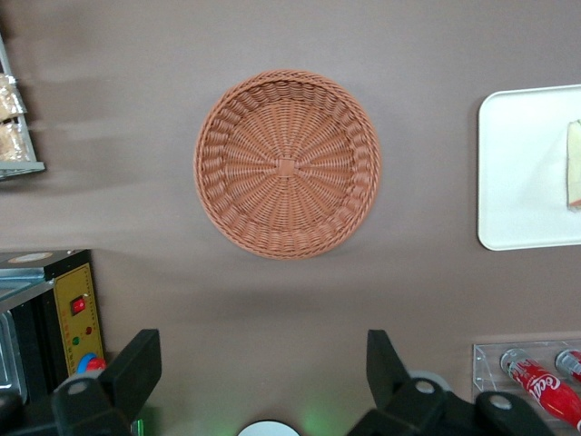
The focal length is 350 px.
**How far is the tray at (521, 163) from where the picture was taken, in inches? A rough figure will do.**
roughly 23 in

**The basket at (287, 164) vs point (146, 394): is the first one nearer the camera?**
no

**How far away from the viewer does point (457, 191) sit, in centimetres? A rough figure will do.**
roughly 60 cm

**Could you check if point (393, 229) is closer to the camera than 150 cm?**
yes

